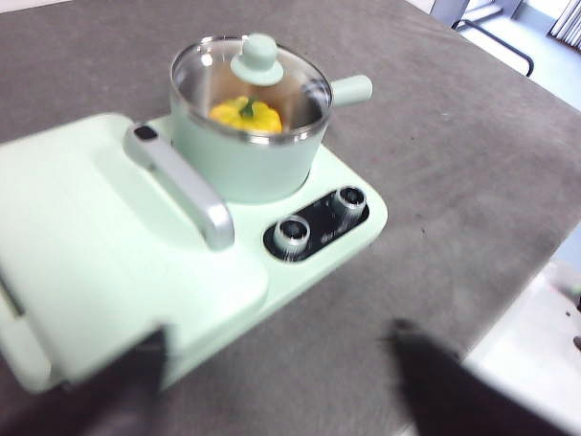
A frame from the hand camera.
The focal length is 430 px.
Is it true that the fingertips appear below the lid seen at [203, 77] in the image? Yes
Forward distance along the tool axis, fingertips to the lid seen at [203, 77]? 34.6 centimeters
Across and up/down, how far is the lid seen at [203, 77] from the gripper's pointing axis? Left by 7.8 centimeters / up by 6.2 centimeters
